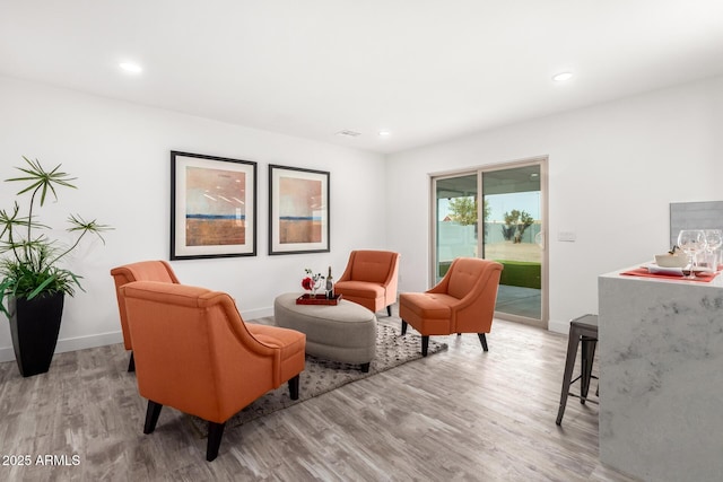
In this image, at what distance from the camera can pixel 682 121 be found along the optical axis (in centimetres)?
334

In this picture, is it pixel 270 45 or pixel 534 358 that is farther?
pixel 534 358

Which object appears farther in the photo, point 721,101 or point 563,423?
point 721,101

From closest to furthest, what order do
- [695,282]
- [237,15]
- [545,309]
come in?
[695,282], [237,15], [545,309]

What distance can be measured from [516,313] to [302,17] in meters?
4.26

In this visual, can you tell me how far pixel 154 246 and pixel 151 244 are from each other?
0.11ft

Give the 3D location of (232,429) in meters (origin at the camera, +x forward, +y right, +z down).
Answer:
(2.13, -0.79, 1.15)

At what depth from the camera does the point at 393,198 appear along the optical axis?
631 centimetres

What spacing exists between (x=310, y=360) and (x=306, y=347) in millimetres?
225

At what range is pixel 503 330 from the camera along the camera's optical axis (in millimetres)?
4297

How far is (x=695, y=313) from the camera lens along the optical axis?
1.56m

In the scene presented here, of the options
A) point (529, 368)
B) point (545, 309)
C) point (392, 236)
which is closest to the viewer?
point (529, 368)

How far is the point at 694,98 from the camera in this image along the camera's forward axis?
10.8 ft

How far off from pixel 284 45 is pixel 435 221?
3776mm

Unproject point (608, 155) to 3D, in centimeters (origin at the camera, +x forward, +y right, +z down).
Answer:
(379, 268, -93)

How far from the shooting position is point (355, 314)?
9.91 feet

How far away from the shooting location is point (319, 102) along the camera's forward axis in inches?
150

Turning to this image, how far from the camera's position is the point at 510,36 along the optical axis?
8.25 ft

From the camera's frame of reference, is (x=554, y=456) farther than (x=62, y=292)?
No

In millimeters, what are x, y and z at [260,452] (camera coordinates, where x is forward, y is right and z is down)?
(1925, -556, 1163)

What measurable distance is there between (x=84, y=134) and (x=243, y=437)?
11.3 ft

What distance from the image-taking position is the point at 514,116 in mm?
4266

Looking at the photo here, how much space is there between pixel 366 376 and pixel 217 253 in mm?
2589
